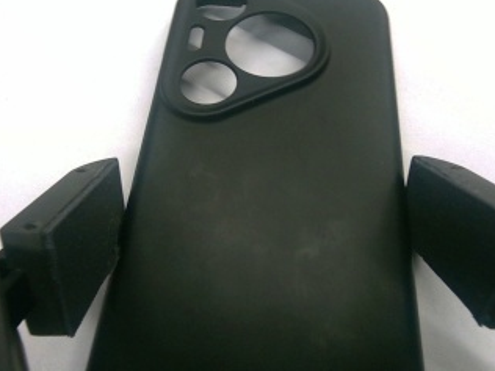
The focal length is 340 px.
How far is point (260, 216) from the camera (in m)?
0.08
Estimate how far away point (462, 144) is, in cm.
10.9
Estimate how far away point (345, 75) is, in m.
0.10
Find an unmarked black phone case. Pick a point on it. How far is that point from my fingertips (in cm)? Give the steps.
Where the fingertips would meet: at (266, 202), depth: about 11.2 cm
Unmarked black phone case: at (260, 282), depth: about 7.6 cm
Forward = object depth - fingertip depth = 7.6 - 11.2 = -3.6 cm
Right of the fingertips: about -0.4 cm
Down from the fingertips: about 1.6 cm
Distance = sqrt(forward^2 + right^2 + down^2) = sqrt((-3.6)^2 + (-0.4)^2 + 1.6^2) = 4.0 cm
